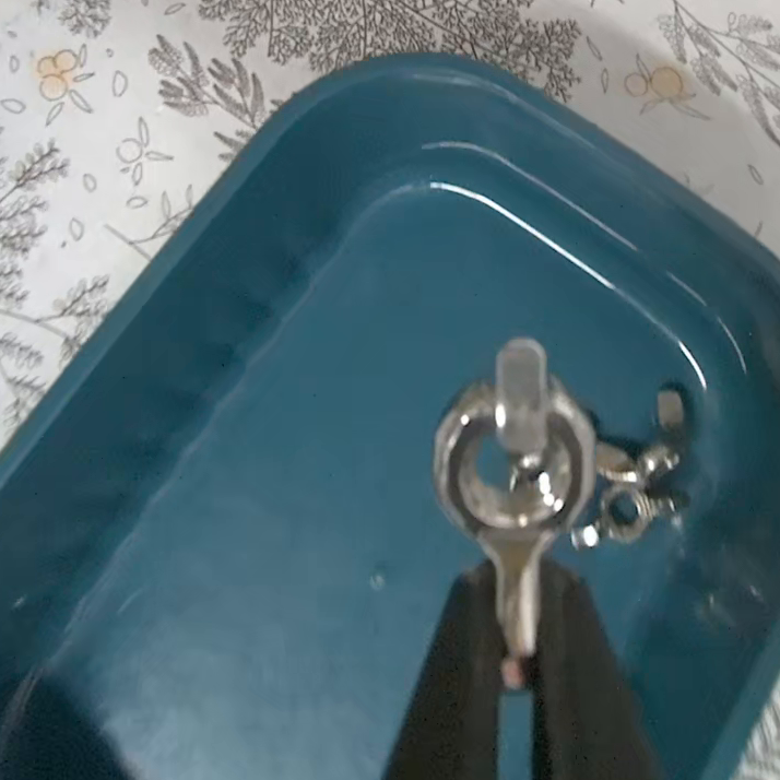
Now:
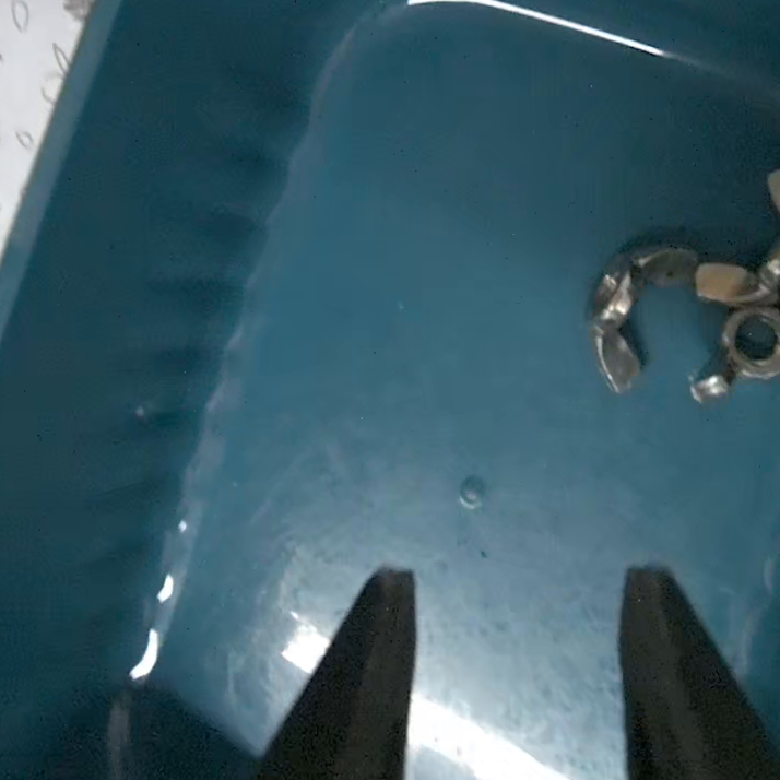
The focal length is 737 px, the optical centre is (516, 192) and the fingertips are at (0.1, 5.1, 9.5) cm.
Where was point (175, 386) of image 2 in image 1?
[171, 425]
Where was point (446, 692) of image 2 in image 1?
[306, 745]
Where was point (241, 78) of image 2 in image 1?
[311, 209]
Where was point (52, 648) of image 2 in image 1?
out of view
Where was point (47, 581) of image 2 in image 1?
[26, 557]
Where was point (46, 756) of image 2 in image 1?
out of view
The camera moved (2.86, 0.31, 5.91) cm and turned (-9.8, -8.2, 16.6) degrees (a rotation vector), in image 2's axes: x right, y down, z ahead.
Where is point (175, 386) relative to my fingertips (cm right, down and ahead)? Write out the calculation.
Match in image 1: (171, 425)
Lens distortion: small
With the camera's turn undone = (171, 425) rotated by (9.8, 8.2, -16.6) degrees = (358, 351)
Parallax in x = 358 - 175 = 183 px
Pixels from centre = 358 - 516 = -158 px
Depth = (focal length * move right - pixels from centre * move ahead) / parallax = (737 * 2.86 - (-158) * 5.91) / 183 = (2107.82 - (-933.78)) / 183 = 3041.6 / 183 = 16.6 cm
Right of the camera ~ -7.7 cm
Down from the camera ~ 4.1 cm
From the fingertips = (right, down, depth) - fingertips = (-7.7, 4.1, 16.6) - (0.1, 5.1, 9.5) = (-7.8, -1.0, 7.1) cm
Would the fingertips close on that exact spot? no
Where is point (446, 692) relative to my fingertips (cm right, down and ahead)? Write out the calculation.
Match in image 1: (306, 745)
Lens distortion: small, but non-square pixels can throw off triangulation
Depth by eye ~ 17.1 cm
Right of the camera ~ -1.6 cm
Down from the camera ~ 10.8 cm
From the fingertips = (right, down, depth) - fingertips = (-1.6, 10.8, 17.1) - (0.1, 5.1, 9.5) = (-1.7, 5.7, 7.6) cm
Would the fingertips close on that exact spot? no
